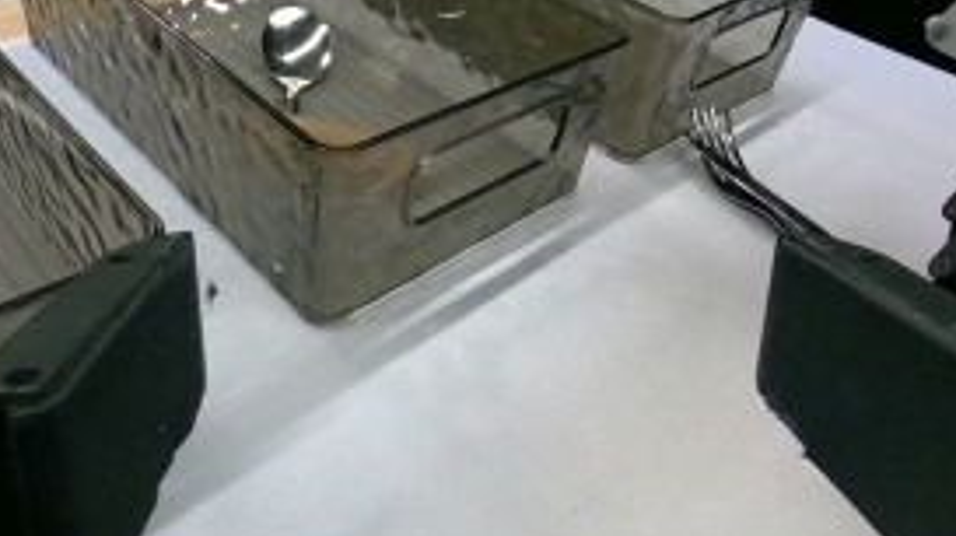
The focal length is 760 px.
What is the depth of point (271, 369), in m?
0.25
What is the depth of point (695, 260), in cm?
32.1
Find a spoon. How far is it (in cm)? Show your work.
Position in the image: (295, 36)
Edges: (297, 8), (297, 92)
Apparent size = 92 - 8 = 84 px
Actual size ~ 4.2 cm
Depth = focal length * actual size / apparent size = 760 * 4.2 / 84 = 38.0 cm
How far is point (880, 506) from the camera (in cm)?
7.6
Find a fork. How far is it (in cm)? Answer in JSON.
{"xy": [751, 194], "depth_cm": 35.2}
